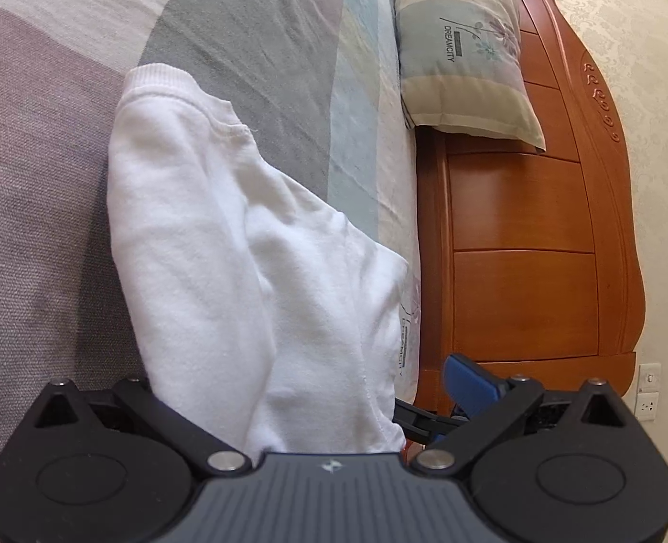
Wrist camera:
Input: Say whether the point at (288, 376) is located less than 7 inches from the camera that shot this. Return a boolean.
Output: true
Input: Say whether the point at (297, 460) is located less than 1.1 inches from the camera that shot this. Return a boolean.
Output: false
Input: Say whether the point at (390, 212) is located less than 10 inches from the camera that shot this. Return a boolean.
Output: false
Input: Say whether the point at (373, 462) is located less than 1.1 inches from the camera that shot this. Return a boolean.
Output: false
